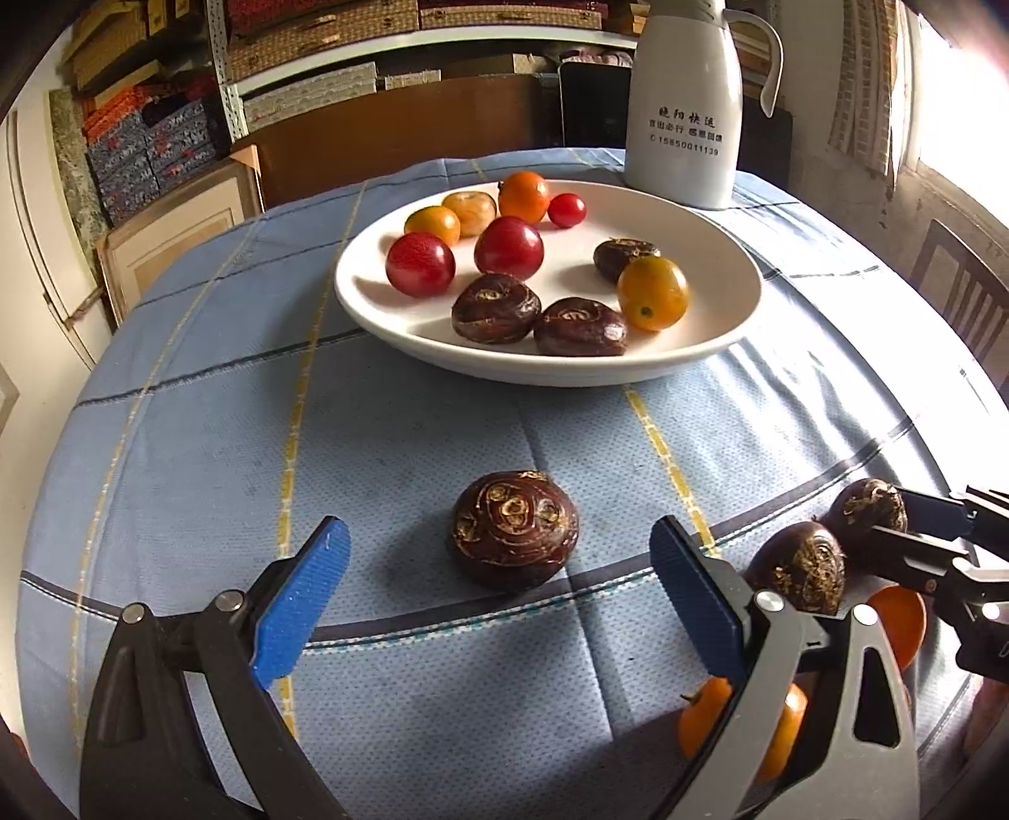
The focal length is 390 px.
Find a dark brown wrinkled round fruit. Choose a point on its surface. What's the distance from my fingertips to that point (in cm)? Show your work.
Where the fingertips would meet: pixel (498, 515), depth ~ 13.1 cm
Dark brown wrinkled round fruit: pixel (513, 522), depth ~ 11.0 cm
Ahead = object depth - fingertip depth = 11.0 - 13.1 = -2.1 cm
Right of the fingertips ~ 0.4 cm
Down from the fingertips ~ -0.3 cm
Distance = sqrt(ahead**2 + right**2 + down**2) = sqrt((-2.1)**2 + 0.4**2 + (-0.3)**2) = 2.2 cm
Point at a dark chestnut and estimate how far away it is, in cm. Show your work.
Position in the image: (576, 325)
Edges: (533, 326), (627, 326)
Size in pixels = 627 - 533 = 94 px
Physical size ~ 4.0 cm
Depth = focal length * physical size / size in pixels = 390 * 4.0 / 94 = 16.6 cm
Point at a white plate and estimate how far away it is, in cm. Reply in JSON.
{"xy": [723, 277], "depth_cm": 20.3}
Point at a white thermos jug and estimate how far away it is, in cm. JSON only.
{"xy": [685, 109], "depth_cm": 27.2}
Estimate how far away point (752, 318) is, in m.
0.144
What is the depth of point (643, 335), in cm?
18.2
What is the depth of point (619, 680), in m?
0.095
